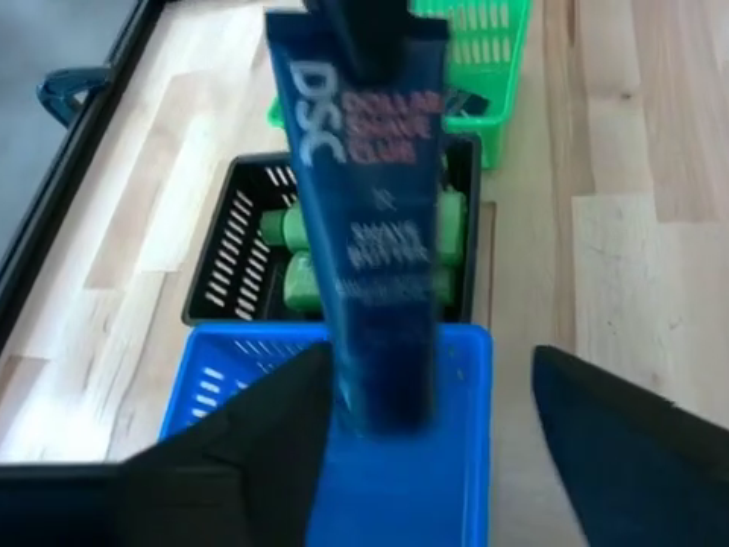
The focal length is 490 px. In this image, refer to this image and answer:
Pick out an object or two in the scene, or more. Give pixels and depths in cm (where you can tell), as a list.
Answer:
- dark navy tube (366,227)
- blue basket (460,456)
- black basket (227,260): 29.3 cm

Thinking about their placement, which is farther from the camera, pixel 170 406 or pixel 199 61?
pixel 199 61

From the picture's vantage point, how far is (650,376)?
0.227 meters

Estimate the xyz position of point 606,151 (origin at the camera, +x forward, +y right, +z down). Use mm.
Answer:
(288, 146, -73)

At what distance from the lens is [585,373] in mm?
87

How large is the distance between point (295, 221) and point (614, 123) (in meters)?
0.203

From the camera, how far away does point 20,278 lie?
0.396 meters

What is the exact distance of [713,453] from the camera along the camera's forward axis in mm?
58

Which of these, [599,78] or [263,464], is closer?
[263,464]

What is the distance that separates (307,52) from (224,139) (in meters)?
0.327

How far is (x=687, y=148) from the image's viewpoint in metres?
0.272

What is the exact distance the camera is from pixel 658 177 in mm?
270

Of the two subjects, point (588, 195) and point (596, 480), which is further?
point (588, 195)

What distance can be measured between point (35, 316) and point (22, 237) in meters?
0.074

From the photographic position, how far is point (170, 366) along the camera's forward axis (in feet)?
1.056

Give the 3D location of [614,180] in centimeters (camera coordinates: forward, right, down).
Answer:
(27.9, 14.5, -5.4)

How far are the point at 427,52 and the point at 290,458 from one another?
0.084m

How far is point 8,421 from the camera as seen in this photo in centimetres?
34.5
